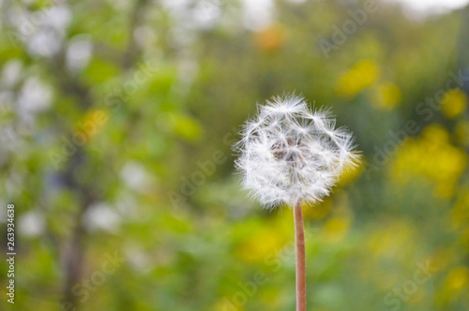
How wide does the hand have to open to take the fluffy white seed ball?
4.2cm

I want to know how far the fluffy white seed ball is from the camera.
26.9cm

